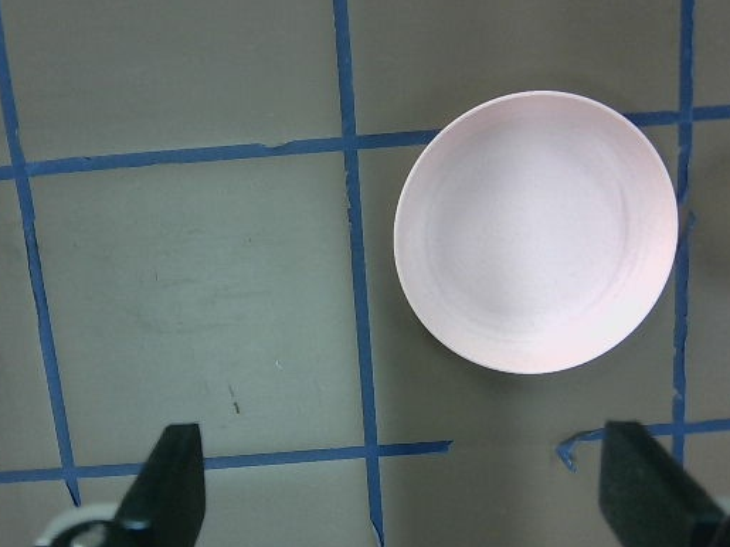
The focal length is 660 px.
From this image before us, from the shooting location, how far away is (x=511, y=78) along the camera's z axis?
0.471 metres

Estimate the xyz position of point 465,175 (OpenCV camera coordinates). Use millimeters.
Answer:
(72, -70, 475)

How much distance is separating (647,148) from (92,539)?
44.2 cm

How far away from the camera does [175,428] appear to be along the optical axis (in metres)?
0.140

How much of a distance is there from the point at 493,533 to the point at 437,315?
0.194 metres

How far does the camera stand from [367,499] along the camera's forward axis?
1.729ft

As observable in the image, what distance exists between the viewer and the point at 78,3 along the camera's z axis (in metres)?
0.456

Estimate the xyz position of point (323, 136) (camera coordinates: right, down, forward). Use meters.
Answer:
(-0.030, -0.098, 0.476)

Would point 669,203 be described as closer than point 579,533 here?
Yes

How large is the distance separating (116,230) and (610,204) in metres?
0.360

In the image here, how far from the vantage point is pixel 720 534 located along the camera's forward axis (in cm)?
10.2

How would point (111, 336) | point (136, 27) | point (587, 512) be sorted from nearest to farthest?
point (136, 27), point (111, 336), point (587, 512)

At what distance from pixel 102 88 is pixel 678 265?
43.8 centimetres

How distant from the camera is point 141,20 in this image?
1.506 feet

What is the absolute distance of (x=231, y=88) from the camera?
0.469 meters

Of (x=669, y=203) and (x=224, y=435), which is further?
(x=224, y=435)

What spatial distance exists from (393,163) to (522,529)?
0.309 metres

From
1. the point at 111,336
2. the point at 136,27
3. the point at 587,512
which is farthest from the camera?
the point at 587,512

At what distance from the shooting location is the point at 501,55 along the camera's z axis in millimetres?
468

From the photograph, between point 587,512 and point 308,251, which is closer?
point 308,251

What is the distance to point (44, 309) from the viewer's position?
1.621 feet

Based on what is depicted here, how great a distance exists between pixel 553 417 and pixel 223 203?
300 millimetres

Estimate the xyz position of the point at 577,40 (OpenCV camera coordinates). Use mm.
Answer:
(149, -163, 468)
